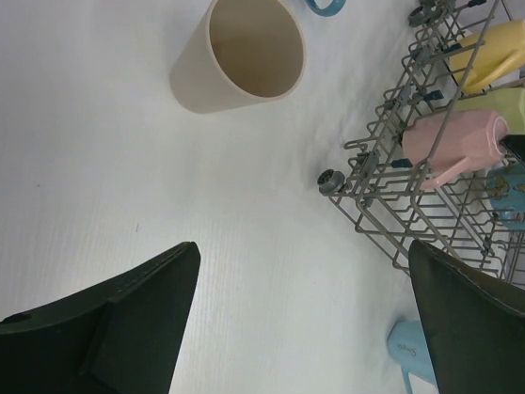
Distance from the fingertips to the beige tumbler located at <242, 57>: 27 cm.
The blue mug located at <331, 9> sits 34 cm from the gripper's fingertips.
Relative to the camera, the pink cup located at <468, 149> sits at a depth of 45 cm.
